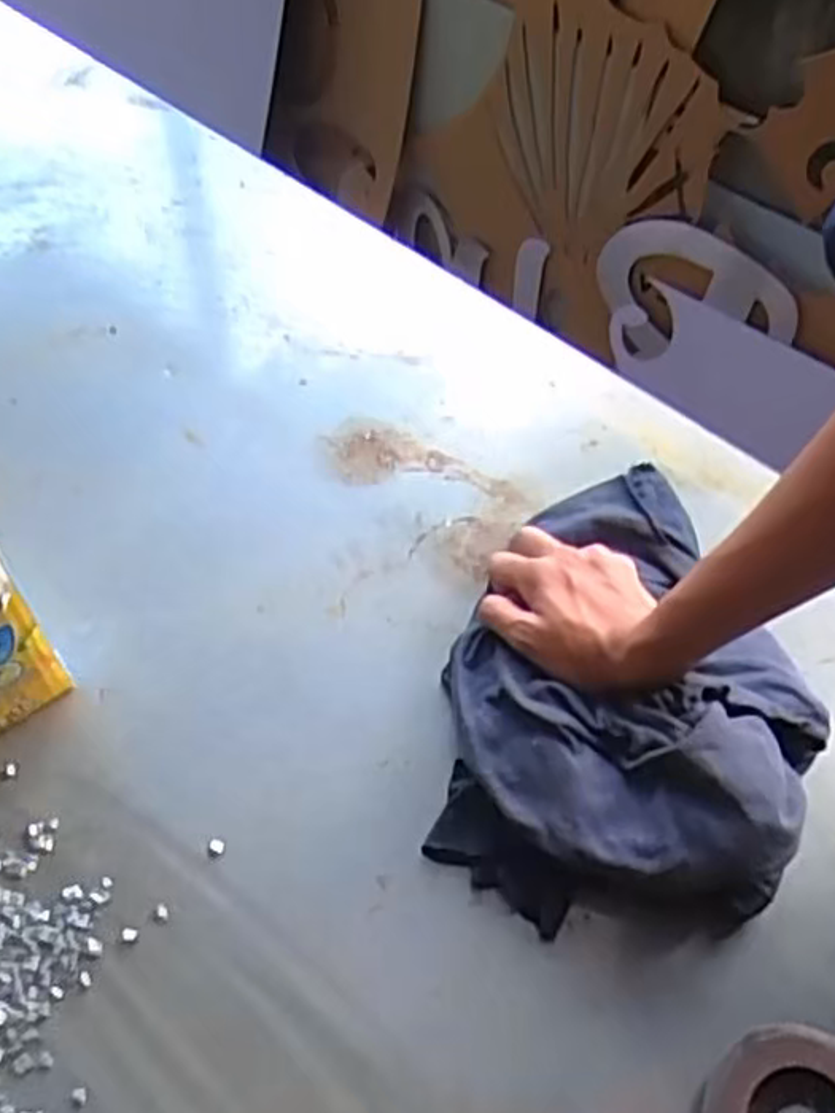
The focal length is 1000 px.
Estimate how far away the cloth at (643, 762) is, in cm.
59.2
